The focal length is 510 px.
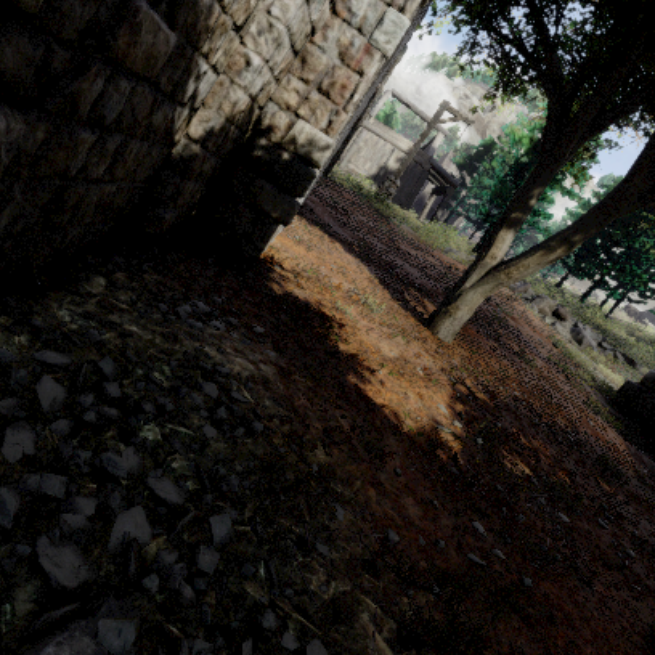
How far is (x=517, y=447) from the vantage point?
6734 mm

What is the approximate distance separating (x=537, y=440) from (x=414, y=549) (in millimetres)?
4090

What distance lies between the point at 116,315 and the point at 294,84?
12.7 feet

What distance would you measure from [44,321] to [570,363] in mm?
13155

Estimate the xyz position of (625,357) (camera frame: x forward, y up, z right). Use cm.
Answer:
(2101, -107, 1137)

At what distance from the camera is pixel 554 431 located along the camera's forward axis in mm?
7817

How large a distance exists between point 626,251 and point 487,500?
33.6 metres

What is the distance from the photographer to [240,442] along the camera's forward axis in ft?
12.0

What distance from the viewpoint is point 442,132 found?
36.4 meters

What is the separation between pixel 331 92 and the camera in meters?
6.24

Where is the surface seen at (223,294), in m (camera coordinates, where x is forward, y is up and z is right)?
(5.58, 0.37, -1.16)

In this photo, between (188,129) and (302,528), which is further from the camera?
(188,129)

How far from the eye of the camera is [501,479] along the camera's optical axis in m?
5.73

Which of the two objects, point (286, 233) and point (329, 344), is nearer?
point (329, 344)

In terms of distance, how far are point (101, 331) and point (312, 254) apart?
574 cm

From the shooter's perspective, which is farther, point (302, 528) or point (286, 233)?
point (286, 233)

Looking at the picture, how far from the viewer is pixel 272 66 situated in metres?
5.35

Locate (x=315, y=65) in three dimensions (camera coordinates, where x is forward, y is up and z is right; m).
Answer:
(6.16, 3.24, -0.16)

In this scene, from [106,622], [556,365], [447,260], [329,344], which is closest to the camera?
[106,622]

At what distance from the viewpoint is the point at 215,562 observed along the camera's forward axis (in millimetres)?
2680

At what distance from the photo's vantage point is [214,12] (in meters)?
3.85

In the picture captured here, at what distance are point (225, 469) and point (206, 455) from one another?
0.51 feet

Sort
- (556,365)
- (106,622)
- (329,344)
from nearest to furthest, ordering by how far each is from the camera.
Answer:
(106,622), (329,344), (556,365)
